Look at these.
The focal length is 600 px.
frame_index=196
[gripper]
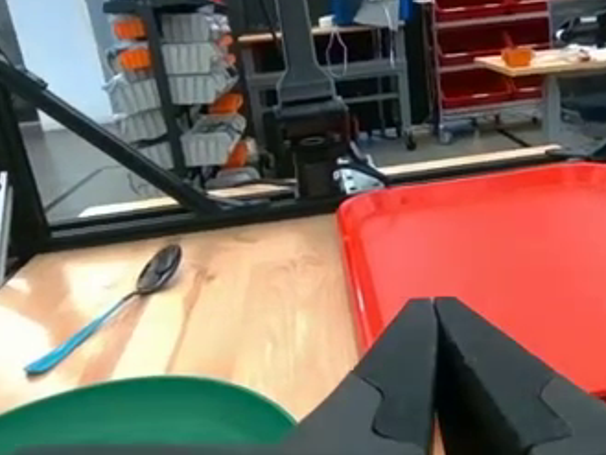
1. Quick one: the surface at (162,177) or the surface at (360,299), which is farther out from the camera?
The surface at (162,177)
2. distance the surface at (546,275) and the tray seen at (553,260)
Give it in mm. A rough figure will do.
32 millimeters
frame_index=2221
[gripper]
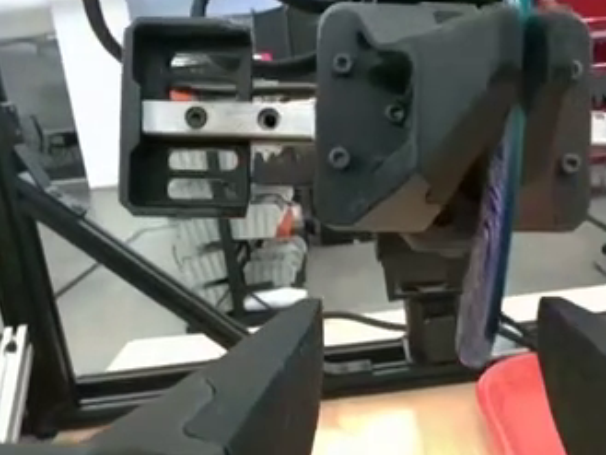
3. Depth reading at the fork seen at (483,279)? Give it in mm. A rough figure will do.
116 millimeters
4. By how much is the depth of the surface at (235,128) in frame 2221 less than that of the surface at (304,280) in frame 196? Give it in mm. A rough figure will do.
407 millimeters
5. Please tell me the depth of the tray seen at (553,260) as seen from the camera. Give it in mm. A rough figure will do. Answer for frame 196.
526 millimeters
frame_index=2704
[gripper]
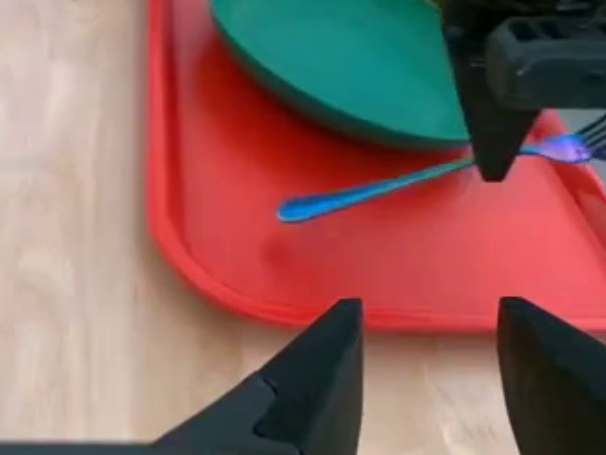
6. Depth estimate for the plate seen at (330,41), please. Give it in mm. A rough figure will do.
486 millimeters
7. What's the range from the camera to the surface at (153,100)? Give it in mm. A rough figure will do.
341 millimeters
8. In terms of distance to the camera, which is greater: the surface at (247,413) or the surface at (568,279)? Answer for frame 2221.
The surface at (568,279)
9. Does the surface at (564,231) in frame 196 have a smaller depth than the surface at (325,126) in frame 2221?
No
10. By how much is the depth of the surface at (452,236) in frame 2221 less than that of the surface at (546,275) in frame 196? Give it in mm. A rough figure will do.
342 millimeters
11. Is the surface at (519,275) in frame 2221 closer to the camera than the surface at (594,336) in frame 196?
No
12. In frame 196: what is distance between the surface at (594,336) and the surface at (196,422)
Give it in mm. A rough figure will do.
275 millimeters
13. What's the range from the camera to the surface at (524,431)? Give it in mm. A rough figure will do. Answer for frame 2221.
438 millimeters
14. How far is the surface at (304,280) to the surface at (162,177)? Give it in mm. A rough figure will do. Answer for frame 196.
260 millimeters
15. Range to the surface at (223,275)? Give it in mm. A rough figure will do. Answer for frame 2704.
297 millimeters
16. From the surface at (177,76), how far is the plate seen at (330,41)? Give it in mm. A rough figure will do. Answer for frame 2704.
151 millimeters
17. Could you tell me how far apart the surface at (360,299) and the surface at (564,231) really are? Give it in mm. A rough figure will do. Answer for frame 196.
251 millimeters
